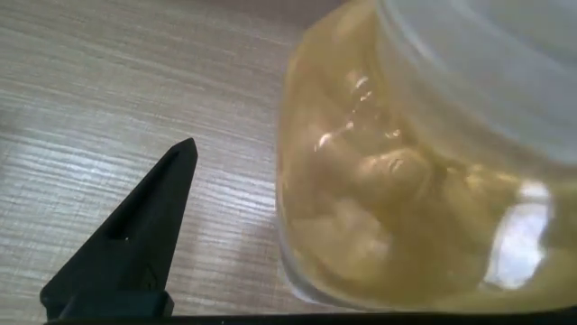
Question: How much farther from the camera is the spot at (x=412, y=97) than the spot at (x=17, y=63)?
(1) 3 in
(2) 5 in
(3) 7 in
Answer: (1)

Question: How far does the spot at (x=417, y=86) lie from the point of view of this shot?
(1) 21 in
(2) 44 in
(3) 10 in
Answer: (3)

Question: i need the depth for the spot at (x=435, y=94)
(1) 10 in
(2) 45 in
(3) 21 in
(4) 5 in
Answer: (1)

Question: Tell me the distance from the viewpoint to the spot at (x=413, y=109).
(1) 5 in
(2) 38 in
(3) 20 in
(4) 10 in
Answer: (4)

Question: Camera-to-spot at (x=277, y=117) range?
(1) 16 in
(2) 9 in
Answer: (2)

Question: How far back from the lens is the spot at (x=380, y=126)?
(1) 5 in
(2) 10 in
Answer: (2)

